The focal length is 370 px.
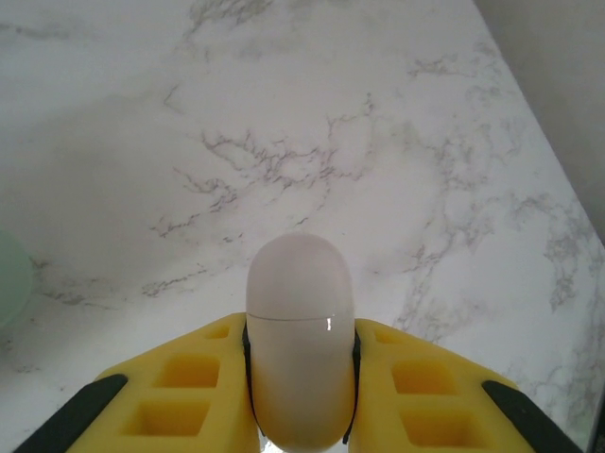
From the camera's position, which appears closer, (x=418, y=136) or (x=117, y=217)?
(x=117, y=217)

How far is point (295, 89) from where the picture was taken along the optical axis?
24.6 cm

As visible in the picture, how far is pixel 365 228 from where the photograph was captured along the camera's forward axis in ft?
0.811

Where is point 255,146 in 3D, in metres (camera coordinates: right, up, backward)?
(-0.026, 0.047, -0.217)

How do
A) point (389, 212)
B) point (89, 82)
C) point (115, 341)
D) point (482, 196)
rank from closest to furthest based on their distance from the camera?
1. point (115, 341)
2. point (89, 82)
3. point (389, 212)
4. point (482, 196)

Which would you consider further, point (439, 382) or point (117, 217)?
point (117, 217)

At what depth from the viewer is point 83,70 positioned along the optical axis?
17.5cm

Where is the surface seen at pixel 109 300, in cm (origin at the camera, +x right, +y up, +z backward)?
(-8.1, -3.2, -15.6)

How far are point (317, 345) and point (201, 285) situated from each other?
123 mm

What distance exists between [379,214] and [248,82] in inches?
4.82

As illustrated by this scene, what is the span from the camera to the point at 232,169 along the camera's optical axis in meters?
0.204

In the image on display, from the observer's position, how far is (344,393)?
6.8 cm

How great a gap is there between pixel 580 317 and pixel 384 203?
0.283 metres

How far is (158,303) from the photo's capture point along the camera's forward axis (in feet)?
0.546

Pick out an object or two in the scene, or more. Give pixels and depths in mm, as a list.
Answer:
- white case [299, 278]: 69 mm
- table [424, 142]: 310 mm

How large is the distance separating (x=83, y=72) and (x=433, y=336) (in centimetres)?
25.9

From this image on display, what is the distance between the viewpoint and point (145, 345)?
0.159m

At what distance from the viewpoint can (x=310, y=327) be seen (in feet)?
0.220
